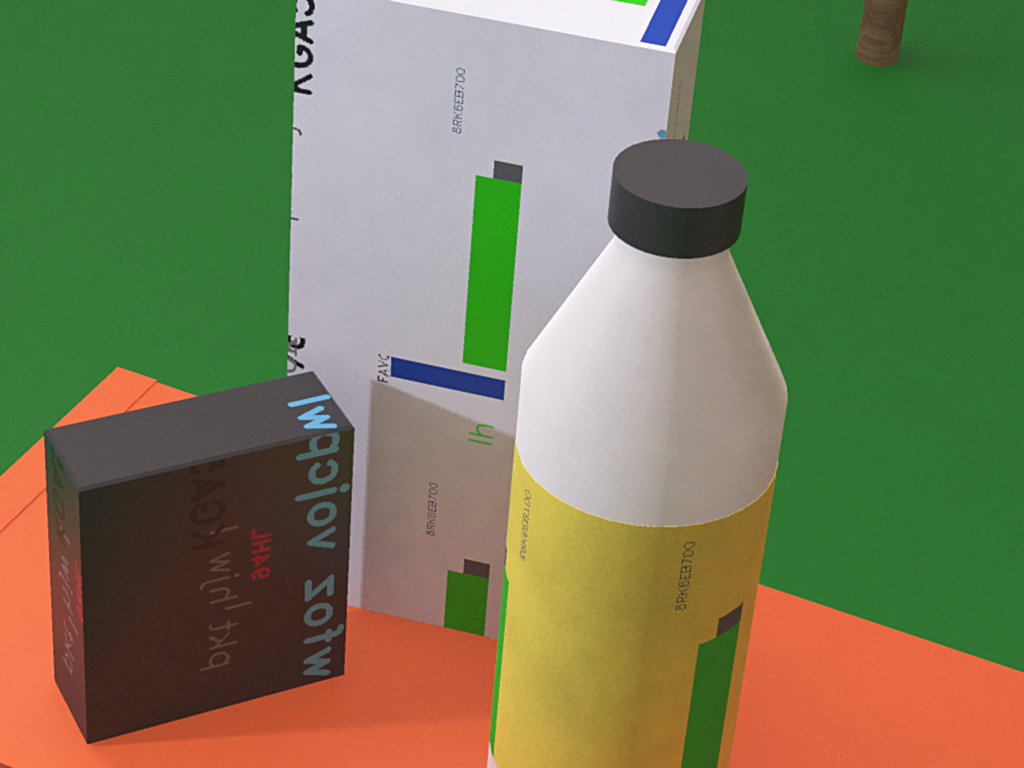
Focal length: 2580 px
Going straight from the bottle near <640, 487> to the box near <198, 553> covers 13.3 cm.
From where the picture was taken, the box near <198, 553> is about 65.5 cm away.
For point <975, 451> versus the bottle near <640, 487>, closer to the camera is the bottle near <640, 487>.
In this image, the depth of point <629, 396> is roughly 57.6 cm.
